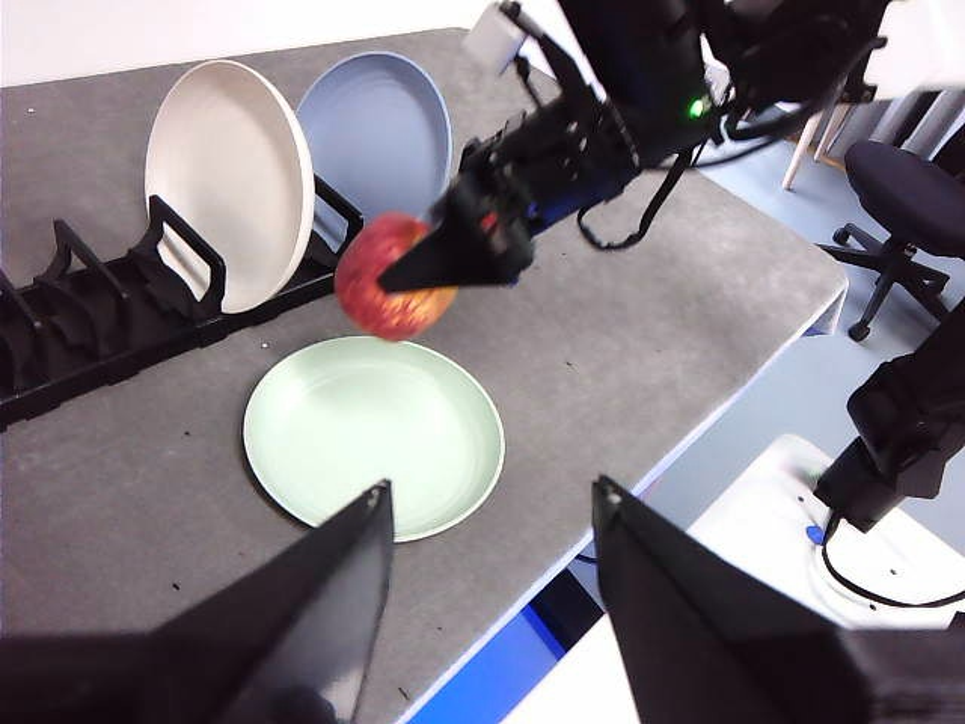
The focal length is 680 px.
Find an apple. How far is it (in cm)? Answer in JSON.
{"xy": [370, 291], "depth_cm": 43.7}
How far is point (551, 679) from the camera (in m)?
0.46
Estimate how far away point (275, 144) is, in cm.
54.4
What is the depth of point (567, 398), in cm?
63.8
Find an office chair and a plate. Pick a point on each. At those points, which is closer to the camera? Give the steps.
Office chair: at (912, 198), depth ~ 198.6 cm
Plate: at (374, 432), depth ~ 55.3 cm
Compare the depths: 55.3 < 198.6
Answer: plate
